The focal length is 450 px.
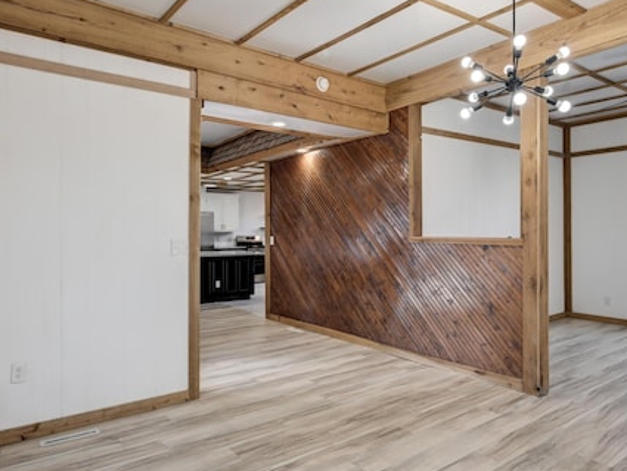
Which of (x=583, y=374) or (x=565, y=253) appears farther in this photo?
(x=565, y=253)

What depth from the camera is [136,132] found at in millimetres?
3394

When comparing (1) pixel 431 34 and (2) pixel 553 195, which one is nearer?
(1) pixel 431 34

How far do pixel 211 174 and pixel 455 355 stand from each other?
19.4 feet

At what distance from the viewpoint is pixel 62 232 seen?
3099 mm

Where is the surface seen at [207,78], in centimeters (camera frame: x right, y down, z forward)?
(-89, -132, 376)

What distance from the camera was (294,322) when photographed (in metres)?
6.54

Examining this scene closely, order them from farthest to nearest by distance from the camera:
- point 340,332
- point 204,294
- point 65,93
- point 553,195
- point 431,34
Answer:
point 204,294 → point 553,195 → point 340,332 → point 431,34 → point 65,93

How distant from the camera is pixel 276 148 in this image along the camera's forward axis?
6.23 metres

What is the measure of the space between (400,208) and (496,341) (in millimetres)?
1689

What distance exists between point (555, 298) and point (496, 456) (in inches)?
189

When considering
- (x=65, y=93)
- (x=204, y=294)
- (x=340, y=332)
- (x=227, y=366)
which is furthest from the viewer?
(x=204, y=294)

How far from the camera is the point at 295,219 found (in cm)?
658

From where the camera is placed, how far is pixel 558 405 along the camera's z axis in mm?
3494

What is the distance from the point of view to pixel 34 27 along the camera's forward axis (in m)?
2.98

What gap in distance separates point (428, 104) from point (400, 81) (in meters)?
0.51

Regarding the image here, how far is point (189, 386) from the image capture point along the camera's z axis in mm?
3644

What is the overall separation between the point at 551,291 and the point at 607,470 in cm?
461

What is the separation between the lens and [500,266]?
402 centimetres

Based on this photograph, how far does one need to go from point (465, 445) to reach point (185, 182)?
2766mm

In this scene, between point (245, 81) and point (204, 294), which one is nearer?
point (245, 81)

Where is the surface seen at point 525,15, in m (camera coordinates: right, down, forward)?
(1.63, -1.69, 3.41)

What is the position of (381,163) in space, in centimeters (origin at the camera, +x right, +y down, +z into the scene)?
(79, -84, 519)
